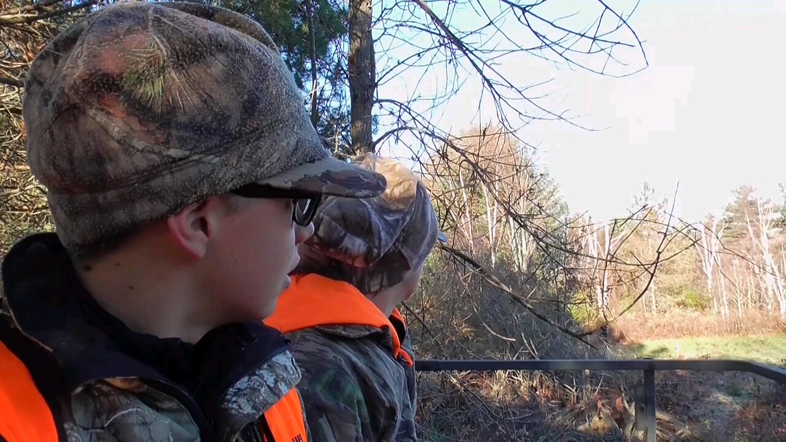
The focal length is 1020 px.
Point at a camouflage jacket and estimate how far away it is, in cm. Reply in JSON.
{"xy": [348, 363], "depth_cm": 147.4}
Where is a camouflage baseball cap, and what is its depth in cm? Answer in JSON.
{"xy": [373, 232], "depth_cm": 158.7}
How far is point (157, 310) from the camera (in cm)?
115.3
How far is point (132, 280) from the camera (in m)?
1.140
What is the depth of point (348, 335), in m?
1.502
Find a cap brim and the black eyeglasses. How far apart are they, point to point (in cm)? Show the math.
Cap brim: pixel (331, 178), depth ≈ 120.4 cm
Black eyeglasses: pixel (295, 196), depth ≈ 119.7 cm
Gap across the image ≈ 4.6 cm
Depth gap = 120.4 − 119.7 = 0.7 cm
Straight-line distance = √(gap across the image² + depth gap²) = √(4.6² + 0.7²) = 4.7 cm
